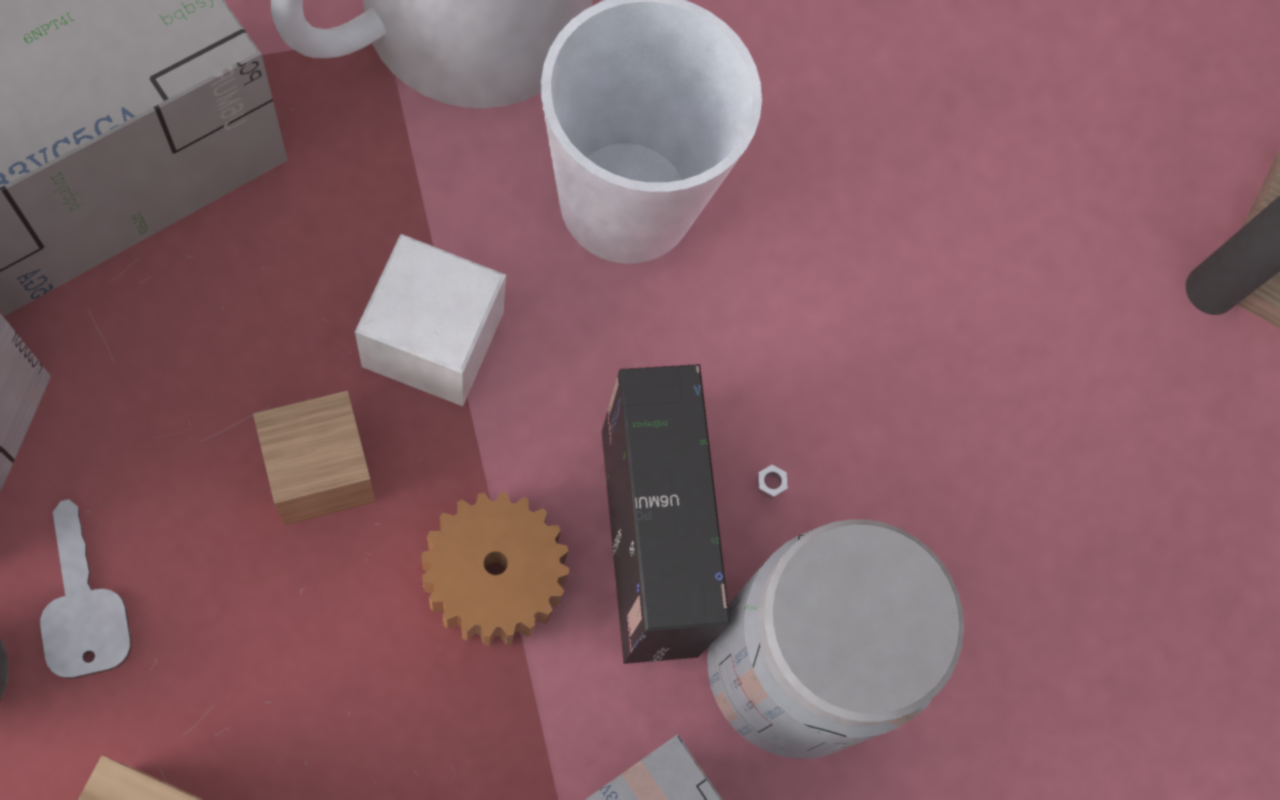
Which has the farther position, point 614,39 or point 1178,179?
point 1178,179

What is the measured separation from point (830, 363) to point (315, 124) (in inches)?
7.99

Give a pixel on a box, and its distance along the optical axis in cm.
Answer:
[663, 515], 45.4 cm

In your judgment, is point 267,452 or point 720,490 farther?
point 720,490

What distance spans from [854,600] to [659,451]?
76 mm

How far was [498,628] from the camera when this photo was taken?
49.1 cm

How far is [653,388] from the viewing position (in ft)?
1.527

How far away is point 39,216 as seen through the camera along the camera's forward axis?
18.93 inches

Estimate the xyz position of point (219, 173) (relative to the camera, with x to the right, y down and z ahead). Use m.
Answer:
(-0.143, -0.077, 0.527)

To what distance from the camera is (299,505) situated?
492 mm

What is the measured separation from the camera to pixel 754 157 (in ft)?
1.868

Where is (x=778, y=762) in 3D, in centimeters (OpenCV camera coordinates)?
(4.5, 11.8, 50.3)

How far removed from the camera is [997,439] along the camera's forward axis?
54.6cm

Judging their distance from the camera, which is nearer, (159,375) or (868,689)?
(868,689)

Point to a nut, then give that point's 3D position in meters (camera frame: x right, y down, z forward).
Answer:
(775, 473), at (0.046, 0.025, 0.529)

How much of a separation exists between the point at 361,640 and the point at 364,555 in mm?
28

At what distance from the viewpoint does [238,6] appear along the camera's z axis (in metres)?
0.566

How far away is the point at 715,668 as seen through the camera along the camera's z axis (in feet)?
1.606

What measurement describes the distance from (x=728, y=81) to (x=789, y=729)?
0.207 metres
